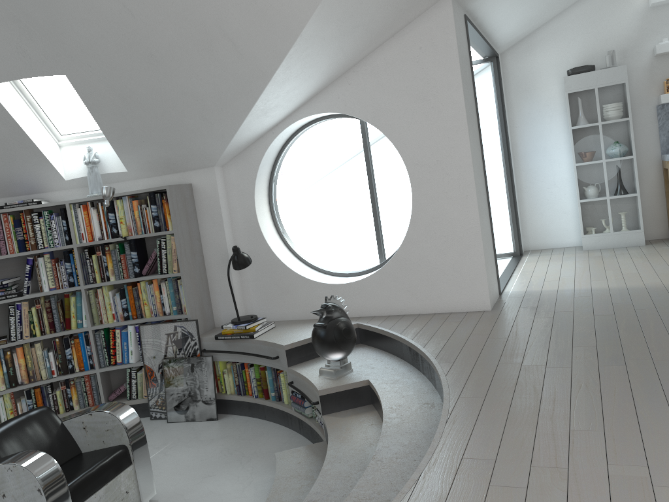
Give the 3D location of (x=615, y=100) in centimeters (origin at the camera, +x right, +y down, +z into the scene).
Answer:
(1274, -602, 2629)

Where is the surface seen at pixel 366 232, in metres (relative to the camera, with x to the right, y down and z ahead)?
(1.41, -0.05, 25.27)

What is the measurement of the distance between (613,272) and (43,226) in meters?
5.15

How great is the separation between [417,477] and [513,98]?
5.88 m

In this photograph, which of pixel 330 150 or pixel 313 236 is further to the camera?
pixel 330 150

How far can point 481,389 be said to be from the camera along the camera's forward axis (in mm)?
2964

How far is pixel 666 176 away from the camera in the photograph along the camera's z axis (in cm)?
653

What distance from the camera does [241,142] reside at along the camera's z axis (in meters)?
5.00

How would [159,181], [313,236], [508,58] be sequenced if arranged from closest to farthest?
1. [159,181]
2. [508,58]
3. [313,236]

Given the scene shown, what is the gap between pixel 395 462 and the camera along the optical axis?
2.70 meters

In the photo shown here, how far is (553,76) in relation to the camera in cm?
693

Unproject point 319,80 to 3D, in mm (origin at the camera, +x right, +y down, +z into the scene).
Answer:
(-122, -1218, 4598)

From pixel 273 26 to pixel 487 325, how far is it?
2498 mm

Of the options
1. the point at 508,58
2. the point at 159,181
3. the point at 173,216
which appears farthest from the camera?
the point at 508,58

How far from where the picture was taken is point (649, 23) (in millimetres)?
6475

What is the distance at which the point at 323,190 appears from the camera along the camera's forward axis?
25.5 m

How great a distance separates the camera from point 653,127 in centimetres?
659

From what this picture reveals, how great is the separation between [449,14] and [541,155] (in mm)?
3253

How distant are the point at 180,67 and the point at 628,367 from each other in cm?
335

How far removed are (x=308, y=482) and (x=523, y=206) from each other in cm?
498

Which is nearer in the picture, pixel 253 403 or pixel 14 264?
pixel 253 403

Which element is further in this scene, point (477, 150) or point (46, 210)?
point (46, 210)

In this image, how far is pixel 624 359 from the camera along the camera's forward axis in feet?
10.2
